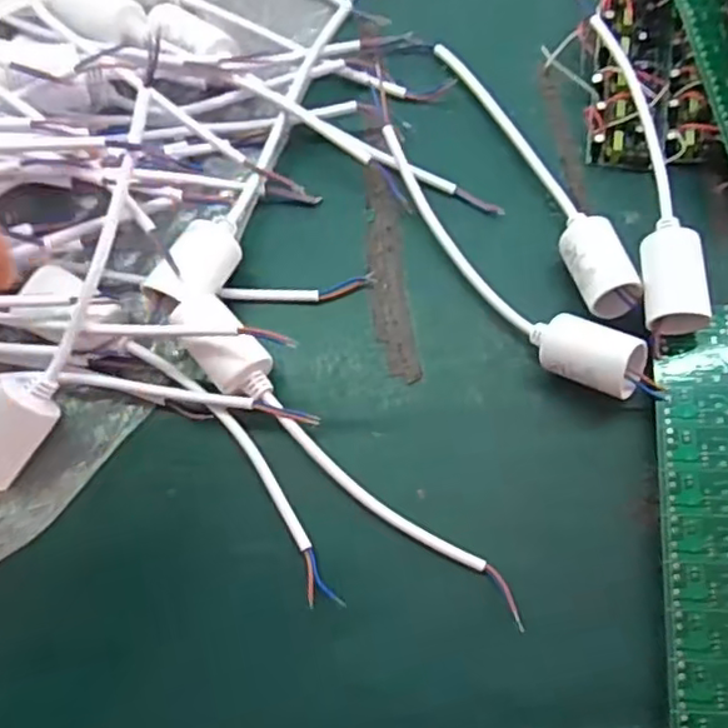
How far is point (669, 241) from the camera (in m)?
0.362
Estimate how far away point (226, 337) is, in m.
0.317
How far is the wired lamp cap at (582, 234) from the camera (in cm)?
37.4
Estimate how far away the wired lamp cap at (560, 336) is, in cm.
35.6
